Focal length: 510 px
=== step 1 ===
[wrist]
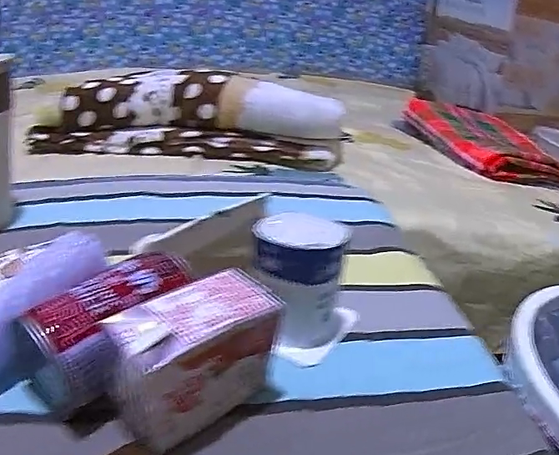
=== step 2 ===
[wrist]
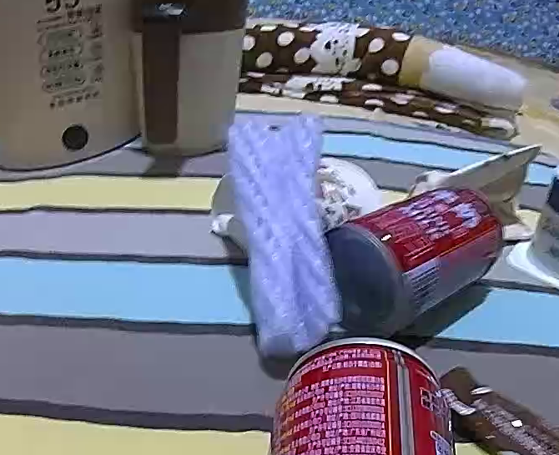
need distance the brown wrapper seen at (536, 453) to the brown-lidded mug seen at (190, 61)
31.0 cm
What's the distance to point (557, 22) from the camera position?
133.5 cm
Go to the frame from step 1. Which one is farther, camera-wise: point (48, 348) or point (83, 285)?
point (83, 285)
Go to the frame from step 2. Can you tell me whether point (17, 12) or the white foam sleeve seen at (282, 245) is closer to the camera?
the white foam sleeve seen at (282, 245)
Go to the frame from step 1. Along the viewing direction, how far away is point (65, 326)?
19.6 cm
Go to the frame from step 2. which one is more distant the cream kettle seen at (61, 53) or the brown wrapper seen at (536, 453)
the cream kettle
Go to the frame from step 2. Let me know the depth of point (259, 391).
18.6 cm
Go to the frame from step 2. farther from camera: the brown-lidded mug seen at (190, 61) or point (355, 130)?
point (355, 130)
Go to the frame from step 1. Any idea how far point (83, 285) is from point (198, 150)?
58.0 cm
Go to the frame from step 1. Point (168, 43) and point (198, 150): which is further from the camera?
point (168, 43)
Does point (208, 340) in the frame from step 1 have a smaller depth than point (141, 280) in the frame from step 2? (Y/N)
Y
